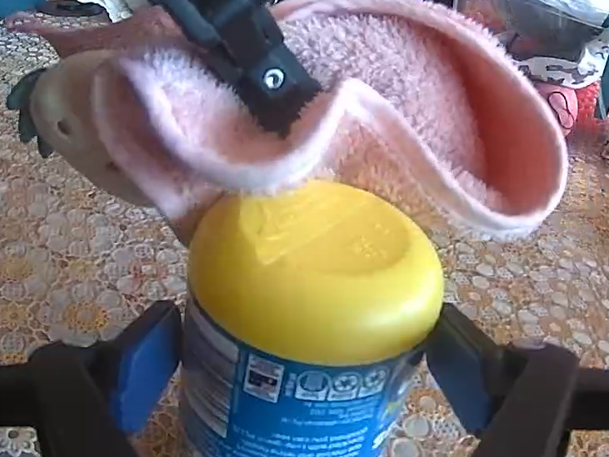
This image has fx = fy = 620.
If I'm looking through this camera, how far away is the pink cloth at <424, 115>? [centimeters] ~16.6 cm
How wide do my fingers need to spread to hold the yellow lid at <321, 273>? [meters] ~0.048 m
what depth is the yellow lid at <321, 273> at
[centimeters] ~10.8 cm
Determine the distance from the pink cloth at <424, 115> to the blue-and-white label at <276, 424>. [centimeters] ~9.1 cm
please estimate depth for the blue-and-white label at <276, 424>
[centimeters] ~11.3 cm
